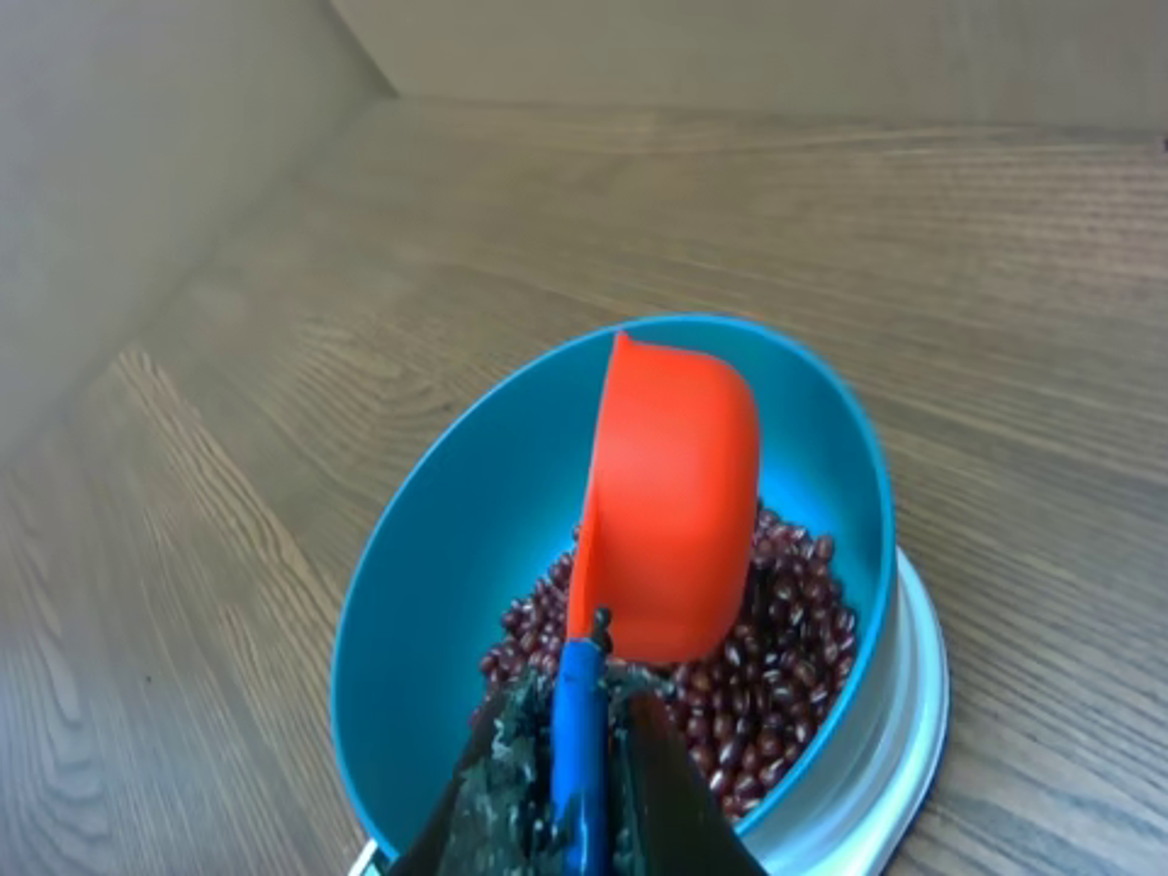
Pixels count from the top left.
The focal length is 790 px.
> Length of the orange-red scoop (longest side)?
Best guess, 6.0 cm.
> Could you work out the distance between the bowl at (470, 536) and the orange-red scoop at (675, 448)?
My estimate is 15.6 cm.
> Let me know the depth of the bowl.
Around 28.2 cm.
